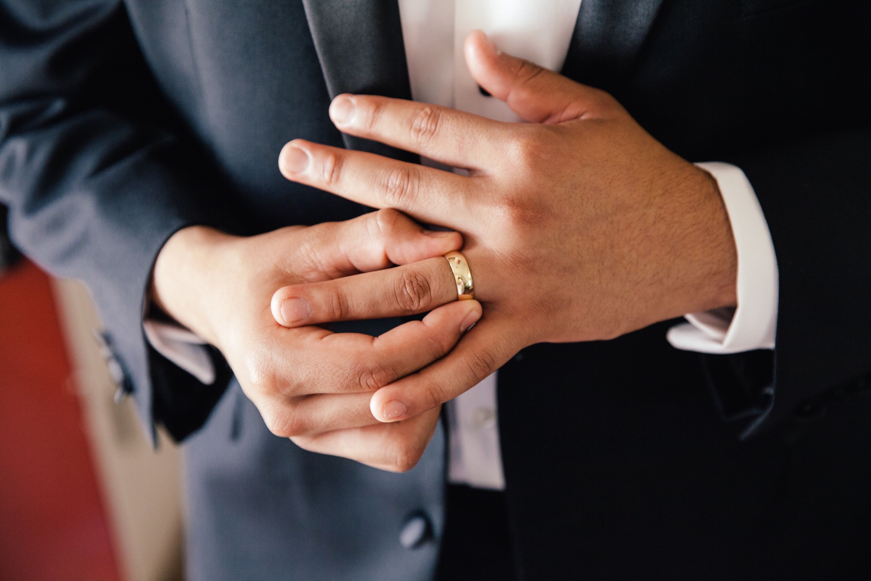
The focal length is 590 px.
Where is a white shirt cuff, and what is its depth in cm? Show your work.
Position in the image: (750, 277)
Endpoints: (731, 352), (743, 172)
Size in the image = √((743 - 731)² + (352 - 172)²) = 180 px
True size ≈ 8.0 cm
Distance = focal length × true size / size in the image = 590 × 8.0 / 180 = 26.2 cm
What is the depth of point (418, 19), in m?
0.261
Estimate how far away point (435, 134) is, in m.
0.241
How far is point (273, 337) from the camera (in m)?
0.236
